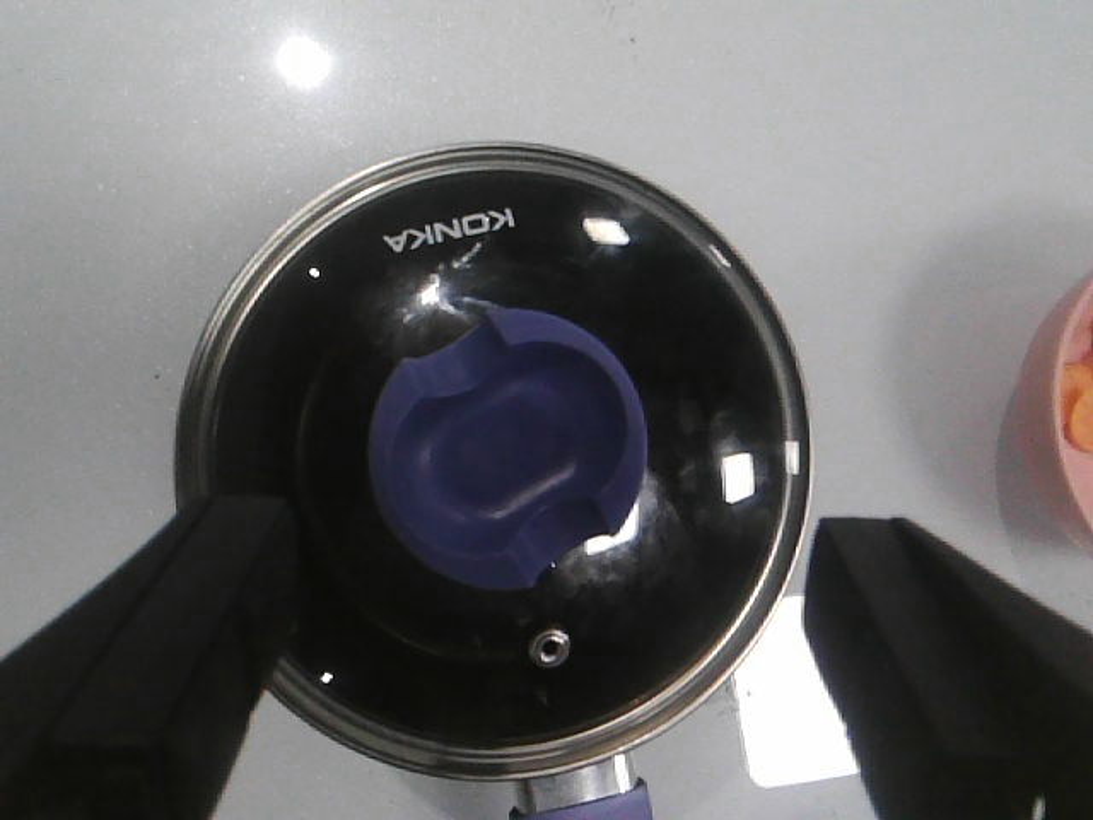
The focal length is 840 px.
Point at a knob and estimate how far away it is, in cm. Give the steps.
Pixel: (508, 445)
Edges: (384, 521), (630, 379)
Apparent size = sqrt((630 - 384)**2 + (521 - 379)**2) = 284 px
Physical size ~ 6.2 cm
Distance = focal length * physical size / apparent size = 840 * 6.2 / 284 = 18.3 cm
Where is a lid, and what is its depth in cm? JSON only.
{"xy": [683, 340], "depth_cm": 23.5}
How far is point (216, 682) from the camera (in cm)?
8.2
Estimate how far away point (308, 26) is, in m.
0.334
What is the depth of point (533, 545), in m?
0.184
